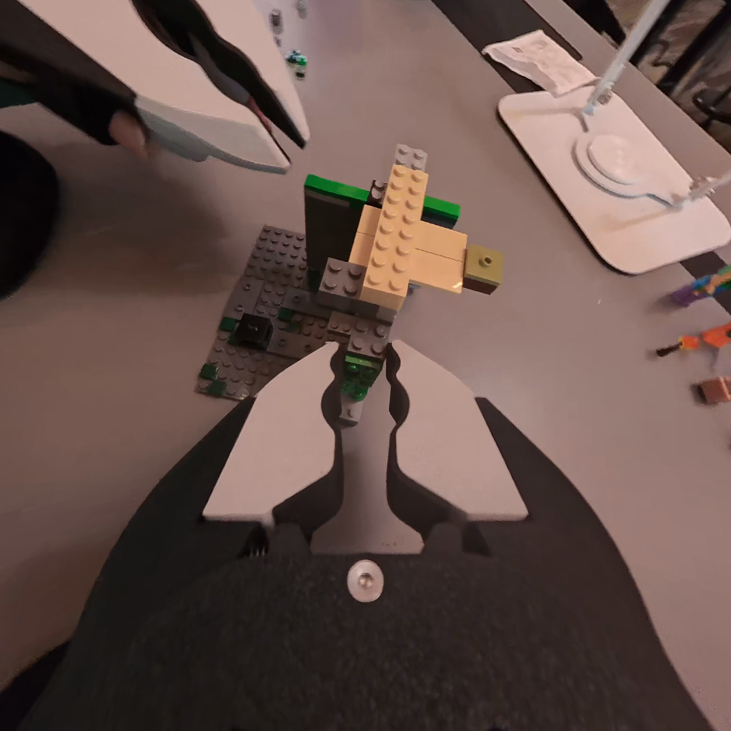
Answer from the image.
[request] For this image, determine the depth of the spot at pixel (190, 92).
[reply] 115 mm
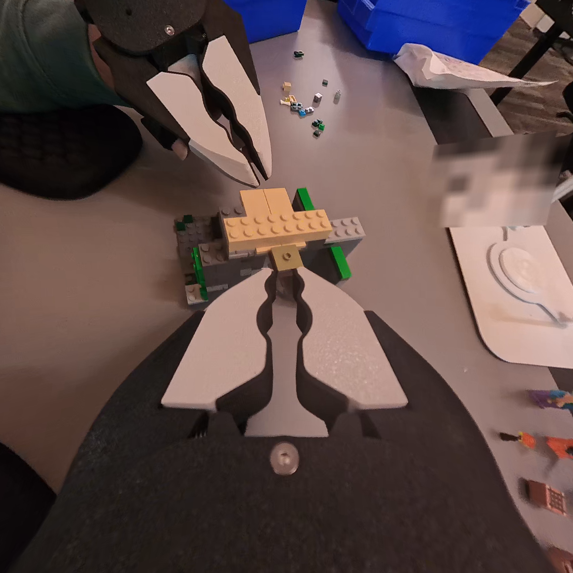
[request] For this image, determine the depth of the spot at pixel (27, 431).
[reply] 155 mm
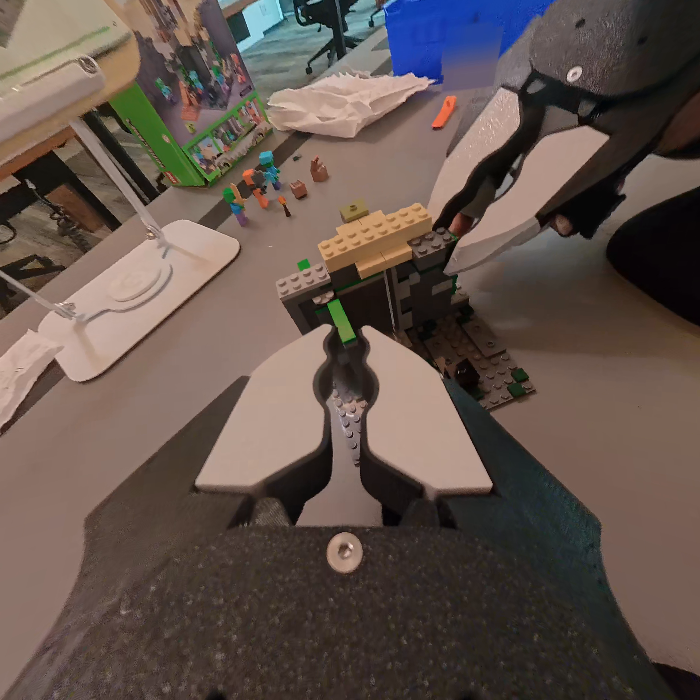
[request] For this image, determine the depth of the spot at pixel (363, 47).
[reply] 765 mm
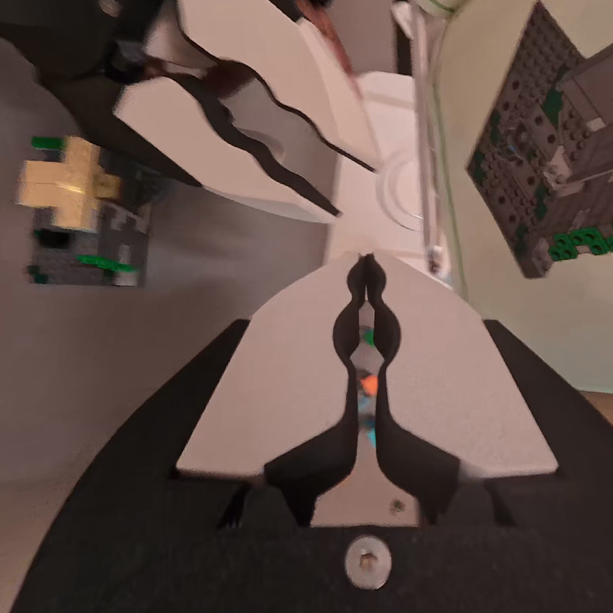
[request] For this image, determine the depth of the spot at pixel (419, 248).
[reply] 368 mm
